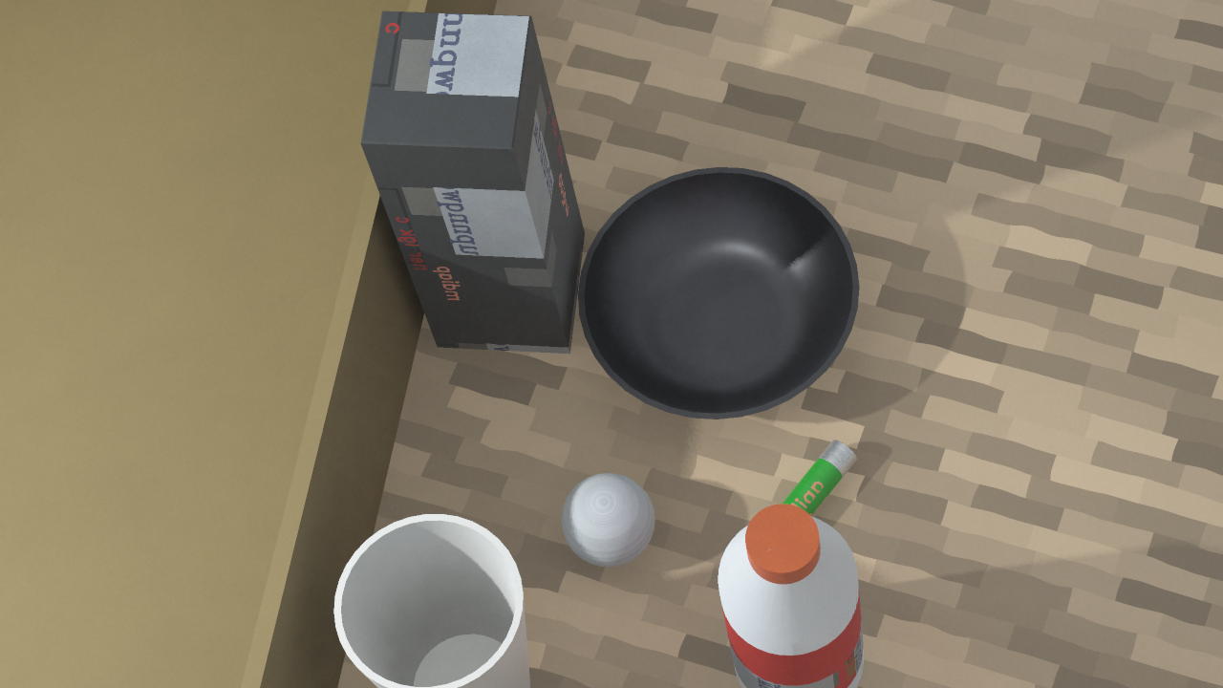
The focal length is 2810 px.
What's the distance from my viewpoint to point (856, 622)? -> 1.20 metres
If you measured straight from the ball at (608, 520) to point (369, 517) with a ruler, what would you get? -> 0.12 metres
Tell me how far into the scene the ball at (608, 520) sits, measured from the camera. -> 1.26 metres
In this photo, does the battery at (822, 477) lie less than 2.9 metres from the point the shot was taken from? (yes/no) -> Yes
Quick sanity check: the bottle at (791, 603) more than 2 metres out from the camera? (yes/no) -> No
